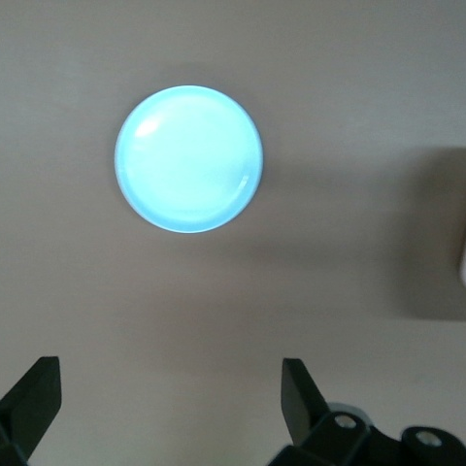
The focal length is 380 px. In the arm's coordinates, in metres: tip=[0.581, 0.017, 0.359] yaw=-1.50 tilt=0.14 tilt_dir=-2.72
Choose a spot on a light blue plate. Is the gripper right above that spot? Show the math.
Light blue plate: at (187, 148)
Spot straight below the gripper: (174, 228)
Offset right in the picture ≈ 0.020 m
Offset up in the picture ≈ 0.105 m
Picture right, in the arm's axes = (cos(yaw), sin(yaw)) = (cos(-1.50), sin(-1.50)) = (0.071, -0.997)
Picture up, in the arm's axes = (-sin(yaw), cos(yaw)) = (0.997, 0.071)
Move = offset right × picture right + offset up × picture up = 0.020 × (0.071, -0.997) + 0.105 × (0.997, 0.071) = (0.106, -0.012) m
Goal = tip + move = (0.581, 0.017) + (0.106, -0.012) = (0.687, 0.005) m
Distance to move = √(0.106² + (-0.012)²) = 0.107 m
Lined up (within 0.02 m)? 0.107 ≥ 0.02, so no
